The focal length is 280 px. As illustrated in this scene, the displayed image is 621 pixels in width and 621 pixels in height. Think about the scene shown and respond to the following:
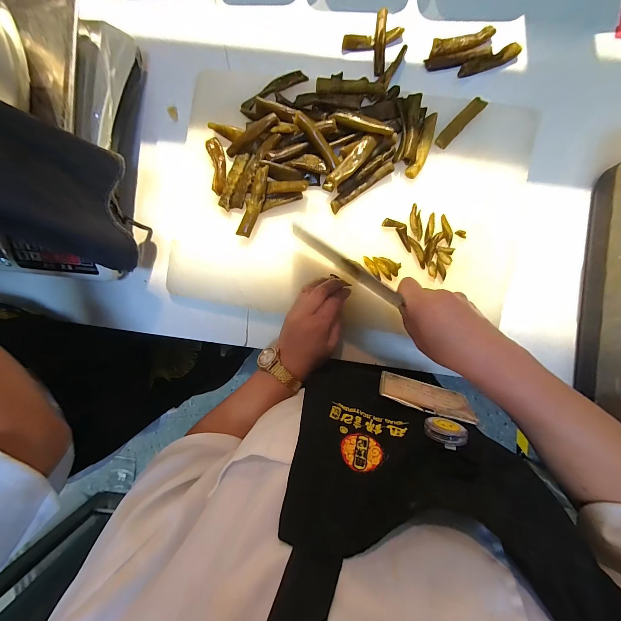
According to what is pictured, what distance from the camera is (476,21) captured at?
394 mm

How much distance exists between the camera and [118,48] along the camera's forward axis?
0.36 m

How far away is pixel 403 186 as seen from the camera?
1.250ft

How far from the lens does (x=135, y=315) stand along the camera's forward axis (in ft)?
1.38

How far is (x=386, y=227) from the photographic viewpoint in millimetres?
383

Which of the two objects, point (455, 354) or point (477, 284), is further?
point (477, 284)

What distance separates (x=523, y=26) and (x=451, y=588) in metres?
0.63

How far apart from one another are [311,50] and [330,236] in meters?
0.29

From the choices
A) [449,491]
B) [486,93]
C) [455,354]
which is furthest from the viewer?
[486,93]

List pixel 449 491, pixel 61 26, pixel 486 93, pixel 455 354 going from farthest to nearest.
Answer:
pixel 486 93 > pixel 61 26 > pixel 455 354 > pixel 449 491

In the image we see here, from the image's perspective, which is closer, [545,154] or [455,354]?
[455,354]

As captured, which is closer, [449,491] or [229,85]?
[449,491]

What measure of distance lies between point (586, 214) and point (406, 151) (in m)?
0.27

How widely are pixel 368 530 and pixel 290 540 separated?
0.158 ft

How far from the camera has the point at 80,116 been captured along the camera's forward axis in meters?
0.33

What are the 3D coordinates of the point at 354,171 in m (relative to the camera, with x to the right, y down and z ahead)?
(0.057, -0.181, 0.364)

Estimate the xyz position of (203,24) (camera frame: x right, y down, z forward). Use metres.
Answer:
(-0.158, -0.421, 0.413)

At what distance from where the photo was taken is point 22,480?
226 millimetres

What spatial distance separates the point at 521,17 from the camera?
0.39m

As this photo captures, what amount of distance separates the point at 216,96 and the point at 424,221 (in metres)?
0.35

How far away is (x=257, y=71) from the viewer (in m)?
0.42

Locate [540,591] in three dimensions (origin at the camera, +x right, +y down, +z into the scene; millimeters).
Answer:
(117, 143, 143)
